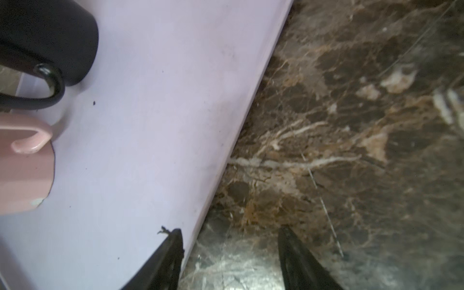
In camera coordinates, the black mug at 49,30 has a depth of 14.3 cm.
Aiming the tool tip at the black mug at 49,30 without moving forward requires 15.9 cm to the left and 10.6 cm up.
